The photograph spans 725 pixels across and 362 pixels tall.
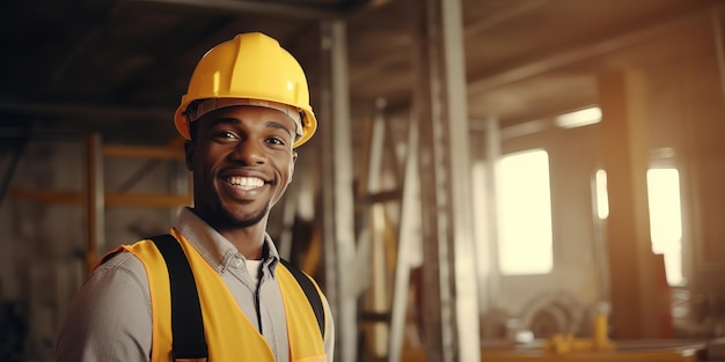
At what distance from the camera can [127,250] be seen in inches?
78.2

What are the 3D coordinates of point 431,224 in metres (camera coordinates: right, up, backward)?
(0.52, -0.33, -5.97)

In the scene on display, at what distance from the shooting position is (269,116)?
7.32 feet

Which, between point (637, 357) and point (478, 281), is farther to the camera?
point (478, 281)

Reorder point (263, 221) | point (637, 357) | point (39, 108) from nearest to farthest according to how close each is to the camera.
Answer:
1. point (263, 221)
2. point (637, 357)
3. point (39, 108)

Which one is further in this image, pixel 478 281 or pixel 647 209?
pixel 478 281

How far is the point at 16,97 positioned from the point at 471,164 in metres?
8.86

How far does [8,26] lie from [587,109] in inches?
382

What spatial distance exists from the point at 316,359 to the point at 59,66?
9304 mm

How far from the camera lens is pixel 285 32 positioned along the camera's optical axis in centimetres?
882

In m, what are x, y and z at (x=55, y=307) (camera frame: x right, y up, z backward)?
(-6.13, -2.52, -15.83)

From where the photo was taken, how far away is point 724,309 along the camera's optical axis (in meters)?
12.3

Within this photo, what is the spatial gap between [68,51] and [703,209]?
34.1 feet

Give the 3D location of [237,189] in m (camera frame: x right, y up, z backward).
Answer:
(-0.33, -0.02, -2.13)

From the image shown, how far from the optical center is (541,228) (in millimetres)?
16547

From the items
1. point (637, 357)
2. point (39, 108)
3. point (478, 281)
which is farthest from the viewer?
point (478, 281)

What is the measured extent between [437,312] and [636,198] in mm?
5293

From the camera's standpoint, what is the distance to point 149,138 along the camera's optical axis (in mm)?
15812

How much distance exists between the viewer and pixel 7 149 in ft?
49.4

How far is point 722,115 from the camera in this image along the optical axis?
520 inches

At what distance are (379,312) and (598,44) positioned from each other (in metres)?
4.57

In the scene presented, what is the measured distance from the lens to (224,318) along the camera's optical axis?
2004 millimetres

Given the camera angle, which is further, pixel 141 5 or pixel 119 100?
pixel 119 100
